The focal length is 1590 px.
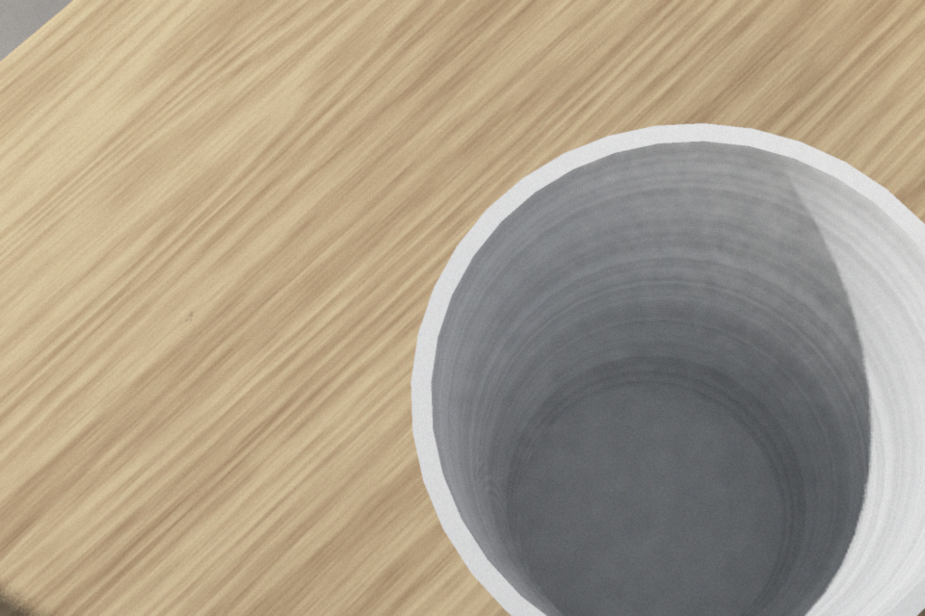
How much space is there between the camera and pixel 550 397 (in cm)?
32.4

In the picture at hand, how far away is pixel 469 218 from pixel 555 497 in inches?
2.63

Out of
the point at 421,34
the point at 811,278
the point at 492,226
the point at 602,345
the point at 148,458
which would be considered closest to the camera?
the point at 492,226

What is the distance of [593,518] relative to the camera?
13.04 inches

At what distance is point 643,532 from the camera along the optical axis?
330 millimetres

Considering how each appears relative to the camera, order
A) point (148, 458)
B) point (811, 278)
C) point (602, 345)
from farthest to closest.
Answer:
point (148, 458) → point (602, 345) → point (811, 278)

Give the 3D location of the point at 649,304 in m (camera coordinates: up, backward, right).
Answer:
(0.001, -0.302, 0.036)

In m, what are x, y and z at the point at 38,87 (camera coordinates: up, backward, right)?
(0.051, -0.370, -0.099)

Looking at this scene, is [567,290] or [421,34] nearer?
[567,290]

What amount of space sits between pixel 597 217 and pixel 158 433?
12.6 centimetres

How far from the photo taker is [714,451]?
0.335 meters

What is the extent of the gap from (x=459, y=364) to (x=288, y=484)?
0.095m

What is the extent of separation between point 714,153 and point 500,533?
0.280 ft

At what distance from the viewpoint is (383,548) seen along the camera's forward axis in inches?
13.18

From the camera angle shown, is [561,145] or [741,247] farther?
[561,145]

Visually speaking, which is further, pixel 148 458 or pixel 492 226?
pixel 148 458

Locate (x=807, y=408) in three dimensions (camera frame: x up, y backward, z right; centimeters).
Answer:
(-1.9, -30.4, 6.6)

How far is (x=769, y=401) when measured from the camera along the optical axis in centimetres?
31.8

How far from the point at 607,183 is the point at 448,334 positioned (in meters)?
0.037

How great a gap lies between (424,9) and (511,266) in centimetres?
13.1

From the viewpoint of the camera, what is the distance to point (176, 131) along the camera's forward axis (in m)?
0.365

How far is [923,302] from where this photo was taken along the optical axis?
0.813 feet

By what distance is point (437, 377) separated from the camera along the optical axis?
24.2cm
